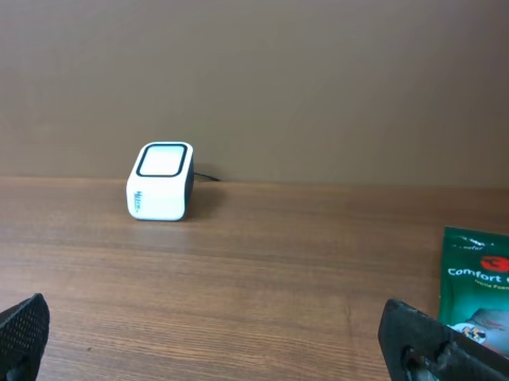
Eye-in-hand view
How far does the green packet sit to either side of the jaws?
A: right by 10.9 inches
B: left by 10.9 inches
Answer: A
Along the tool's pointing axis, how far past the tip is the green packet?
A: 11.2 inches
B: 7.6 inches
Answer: B
